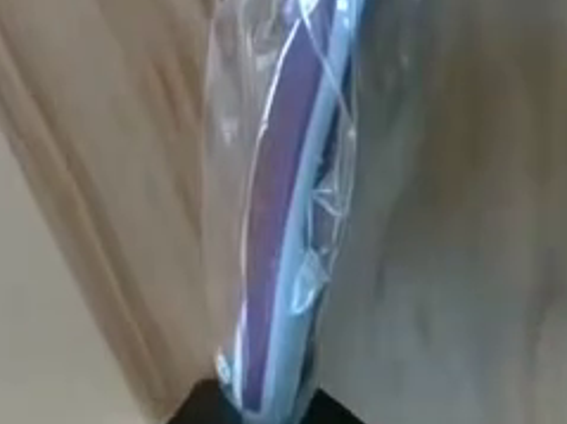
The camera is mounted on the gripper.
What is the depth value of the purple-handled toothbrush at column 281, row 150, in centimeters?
Its depth is about 9.2 cm.
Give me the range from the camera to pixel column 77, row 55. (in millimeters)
That's 89 mm.
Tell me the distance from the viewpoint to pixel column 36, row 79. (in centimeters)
Estimated at 8.9 cm.
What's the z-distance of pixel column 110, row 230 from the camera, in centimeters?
That's 9.9 cm.
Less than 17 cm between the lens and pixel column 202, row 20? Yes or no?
yes
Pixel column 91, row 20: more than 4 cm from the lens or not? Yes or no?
yes
